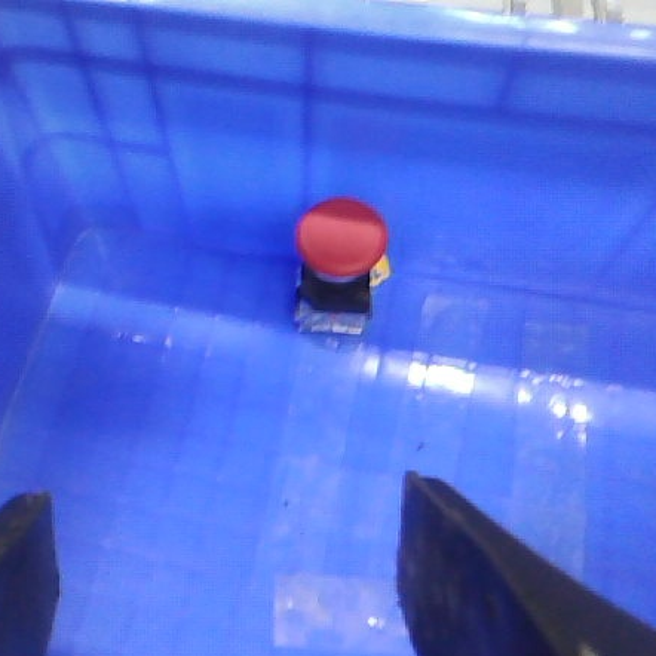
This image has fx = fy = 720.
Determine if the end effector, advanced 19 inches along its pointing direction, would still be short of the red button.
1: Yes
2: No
2
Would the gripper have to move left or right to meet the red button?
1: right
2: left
1
